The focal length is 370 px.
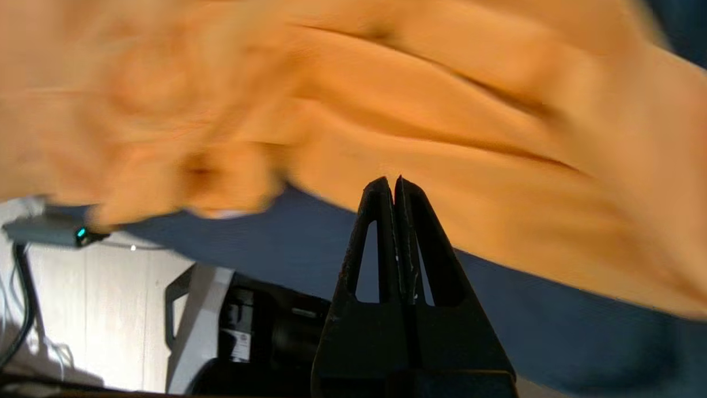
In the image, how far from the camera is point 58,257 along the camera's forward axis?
106.1 cm

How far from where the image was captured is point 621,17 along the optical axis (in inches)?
6.35

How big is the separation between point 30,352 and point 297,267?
147.2 cm

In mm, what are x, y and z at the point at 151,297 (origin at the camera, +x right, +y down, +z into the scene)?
(-551, 270, 1012)

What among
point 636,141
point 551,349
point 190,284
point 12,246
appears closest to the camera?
point 636,141

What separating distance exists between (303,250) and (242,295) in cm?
50.4

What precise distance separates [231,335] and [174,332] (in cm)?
11.9

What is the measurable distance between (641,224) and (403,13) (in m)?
0.16

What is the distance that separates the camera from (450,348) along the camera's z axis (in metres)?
0.07

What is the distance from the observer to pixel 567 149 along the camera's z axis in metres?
0.18

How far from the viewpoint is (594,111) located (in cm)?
17.1

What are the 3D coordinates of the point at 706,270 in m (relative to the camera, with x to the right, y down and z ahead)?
(0.171, 0.035, 0.174)

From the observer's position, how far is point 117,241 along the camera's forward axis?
3.353 feet

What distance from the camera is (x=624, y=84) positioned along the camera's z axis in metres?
0.17

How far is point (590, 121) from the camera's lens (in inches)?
6.69

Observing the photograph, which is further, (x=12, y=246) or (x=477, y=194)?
(x=12, y=246)

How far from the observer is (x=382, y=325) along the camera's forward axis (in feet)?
0.26

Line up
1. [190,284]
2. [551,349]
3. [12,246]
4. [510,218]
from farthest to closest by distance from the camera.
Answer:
[12,246], [190,284], [551,349], [510,218]

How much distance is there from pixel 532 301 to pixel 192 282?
62.1 centimetres

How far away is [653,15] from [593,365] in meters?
0.21

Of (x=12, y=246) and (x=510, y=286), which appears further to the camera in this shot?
(x=12, y=246)

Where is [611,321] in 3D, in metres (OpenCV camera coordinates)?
(0.157, 0.075, 0.219)

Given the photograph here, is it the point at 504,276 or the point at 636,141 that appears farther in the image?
the point at 504,276
